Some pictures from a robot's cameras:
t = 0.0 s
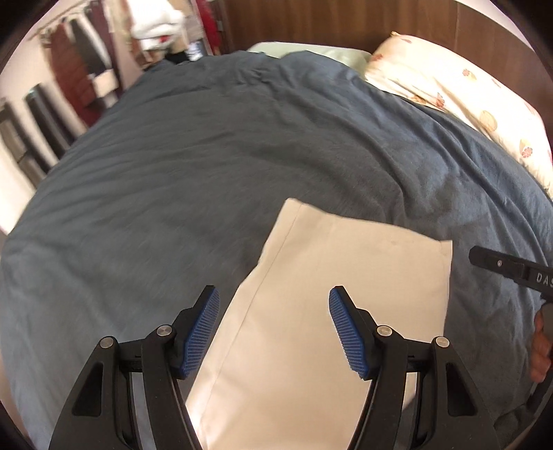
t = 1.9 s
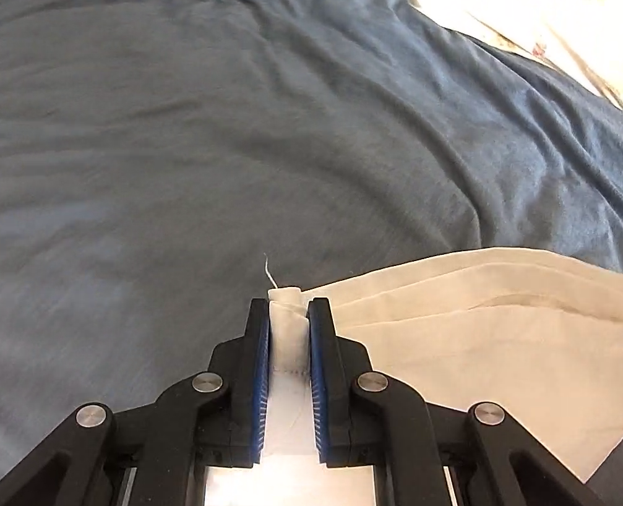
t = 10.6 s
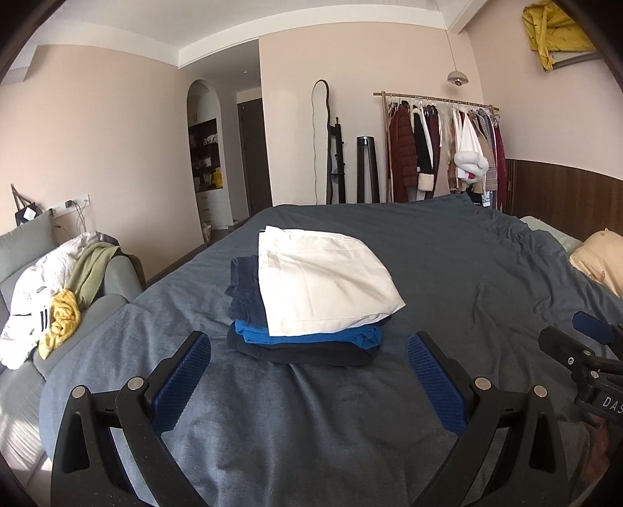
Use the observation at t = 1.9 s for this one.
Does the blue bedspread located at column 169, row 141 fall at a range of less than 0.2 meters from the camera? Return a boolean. false
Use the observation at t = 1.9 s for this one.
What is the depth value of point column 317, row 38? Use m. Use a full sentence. Looking through the camera, point column 317, row 38 is about 0.441 meters away.
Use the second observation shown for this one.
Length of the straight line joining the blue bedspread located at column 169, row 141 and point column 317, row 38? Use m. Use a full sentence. distance from the blue bedspread located at column 169, row 141 to point column 317, row 38 is roughly 0.241 meters
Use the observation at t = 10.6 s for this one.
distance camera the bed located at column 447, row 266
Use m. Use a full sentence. The distance between the lens and the bed located at column 447, row 266 is 0.672 meters.
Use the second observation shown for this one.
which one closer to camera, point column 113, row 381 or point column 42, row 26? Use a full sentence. Comparing how far point column 113, row 381 and point column 42, row 26 are from the camera, the nearer is point column 113, row 381.
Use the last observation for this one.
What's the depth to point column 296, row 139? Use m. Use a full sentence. From the lens, point column 296, row 139 is about 1.918 meters away.
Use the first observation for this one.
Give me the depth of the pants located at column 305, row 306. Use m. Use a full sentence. Relative to the camera, the pants located at column 305, row 306 sits at a depth of 0.194 meters.
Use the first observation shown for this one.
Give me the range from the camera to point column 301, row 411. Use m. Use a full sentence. From the lens, point column 301, row 411 is about 0.142 meters away.
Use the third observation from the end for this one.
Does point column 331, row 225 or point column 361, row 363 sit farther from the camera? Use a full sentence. Between point column 331, row 225 and point column 361, row 363, the more distant from the lens is point column 331, row 225.
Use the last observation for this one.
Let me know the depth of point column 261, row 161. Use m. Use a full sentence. Measured from the camera, point column 261, row 161 is 3.393 meters away.
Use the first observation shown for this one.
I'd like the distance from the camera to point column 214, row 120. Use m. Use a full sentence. The estimated depth of point column 214, row 120 from the camera is 0.408 meters.
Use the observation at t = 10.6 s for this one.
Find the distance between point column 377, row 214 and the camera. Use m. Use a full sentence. Point column 377, row 214 lies at roughly 1.289 meters from the camera.
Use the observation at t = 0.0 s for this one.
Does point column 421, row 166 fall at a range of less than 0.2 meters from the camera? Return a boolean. false
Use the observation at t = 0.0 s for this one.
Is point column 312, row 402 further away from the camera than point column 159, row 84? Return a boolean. false
